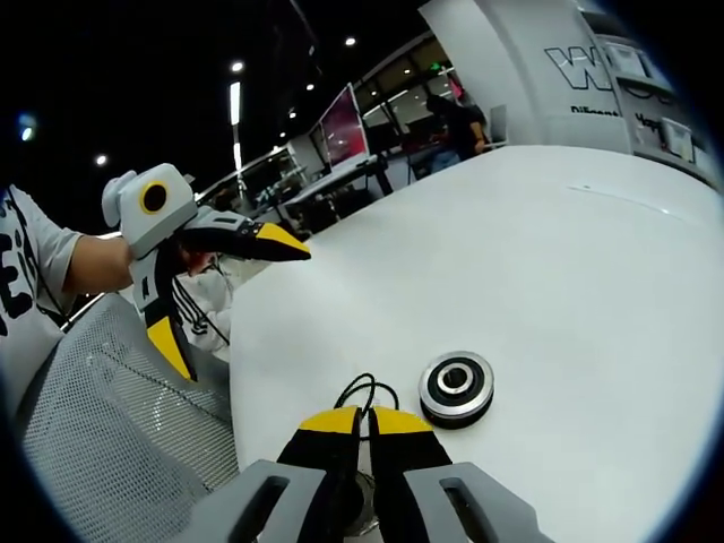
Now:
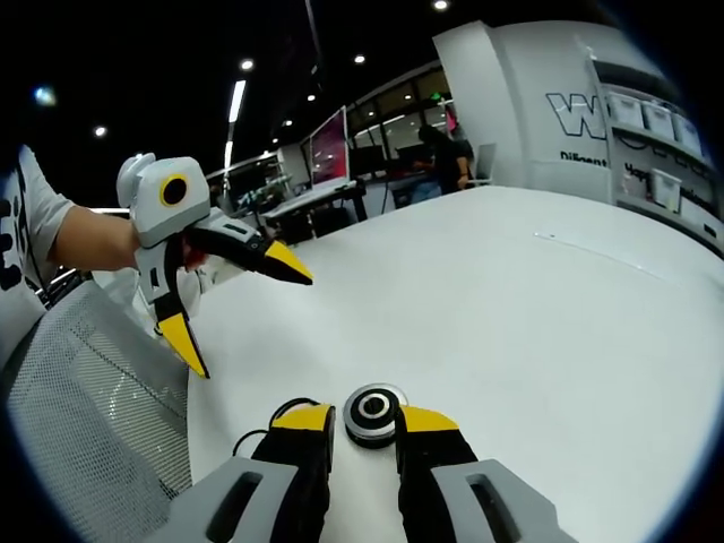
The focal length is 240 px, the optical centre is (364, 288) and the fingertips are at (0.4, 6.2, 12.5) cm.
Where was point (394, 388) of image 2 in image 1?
[475, 356]
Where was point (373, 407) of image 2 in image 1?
[454, 380]
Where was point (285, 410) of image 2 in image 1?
[346, 396]
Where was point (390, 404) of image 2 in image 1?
[474, 374]
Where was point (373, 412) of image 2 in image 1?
[455, 385]
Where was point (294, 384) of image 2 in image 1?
[348, 368]
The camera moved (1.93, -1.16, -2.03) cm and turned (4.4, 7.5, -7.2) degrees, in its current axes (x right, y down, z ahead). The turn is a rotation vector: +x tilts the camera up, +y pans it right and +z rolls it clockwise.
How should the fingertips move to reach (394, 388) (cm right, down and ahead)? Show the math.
Match in image 1: (475, 356)
Lens distortion: too large to triangulate
Estimated depth ≈ 14.7 cm
Right of the camera ≈ 2.0 cm
Down from the camera ≈ 6.5 cm
Offset = (right, down, depth) - fingertips = (2.0, 6.5, 14.7) - (0.4, 6.2, 12.5) = (1.6, 0.3, 2.2) cm
Between the fingers? no
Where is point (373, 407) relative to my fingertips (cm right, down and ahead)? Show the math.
Match in image 1: (454, 380)
Lens distortion: too large to triangulate
Estimated depth ≈ 13.7 cm
Right of the camera ≈ 0.6 cm
Down from the camera ≈ 7.4 cm
Offset = (right, down, depth) - fingertips = (0.6, 7.4, 13.7) - (0.4, 6.2, 12.5) = (0.2, 1.2, 1.2) cm
Between the fingers? maybe
